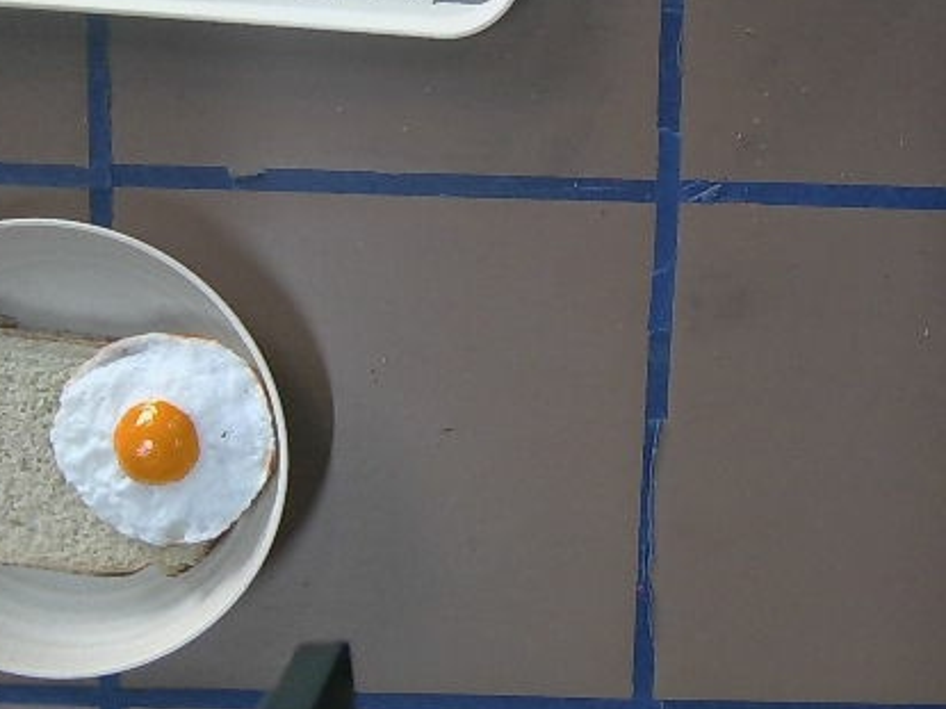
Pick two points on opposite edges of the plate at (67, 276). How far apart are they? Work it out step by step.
Real span ~ 19.8 cm
Edges: (71, 222), (71, 678)
Span in the image = 678 - 222 = 456 px
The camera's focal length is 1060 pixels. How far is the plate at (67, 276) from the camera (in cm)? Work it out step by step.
Depth = focal length * real span / span in the image = 1060 * 19.8 / 456 = 46.0 cm
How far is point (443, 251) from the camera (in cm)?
46.2
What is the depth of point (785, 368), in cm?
47.1
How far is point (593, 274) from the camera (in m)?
0.465
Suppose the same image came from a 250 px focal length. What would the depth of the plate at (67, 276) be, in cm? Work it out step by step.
Depth = focal length * real span / span in the image = 250 * 19.8 / 456 = 10.9 cm
